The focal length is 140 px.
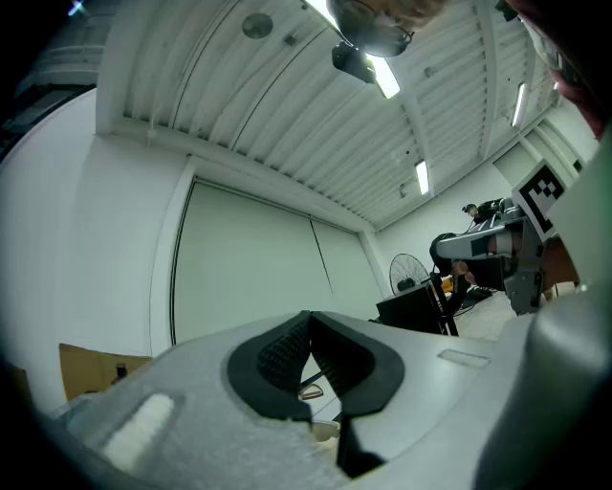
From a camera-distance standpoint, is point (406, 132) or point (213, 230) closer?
point (213, 230)

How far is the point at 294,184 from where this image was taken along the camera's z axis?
1.985 meters

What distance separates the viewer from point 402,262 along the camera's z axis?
1548 mm

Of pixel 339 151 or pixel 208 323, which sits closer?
pixel 208 323

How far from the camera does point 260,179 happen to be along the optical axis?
5.297 ft

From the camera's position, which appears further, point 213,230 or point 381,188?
point 381,188

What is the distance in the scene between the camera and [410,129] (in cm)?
148.2

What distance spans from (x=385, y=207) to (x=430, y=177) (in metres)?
1.252

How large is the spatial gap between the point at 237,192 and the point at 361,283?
8.070 ft

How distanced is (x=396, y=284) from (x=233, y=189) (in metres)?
2.224

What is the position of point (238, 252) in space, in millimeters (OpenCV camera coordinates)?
(-626, 89, 1245)

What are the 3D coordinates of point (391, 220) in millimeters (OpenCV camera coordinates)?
(2365, -615, 3693)

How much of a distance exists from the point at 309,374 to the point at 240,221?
1.660 m

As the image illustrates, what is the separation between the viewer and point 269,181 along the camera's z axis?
1678 mm

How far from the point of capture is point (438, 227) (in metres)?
2.953

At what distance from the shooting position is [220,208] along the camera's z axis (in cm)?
130.9

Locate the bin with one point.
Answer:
(324, 431)

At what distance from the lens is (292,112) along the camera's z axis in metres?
1.190
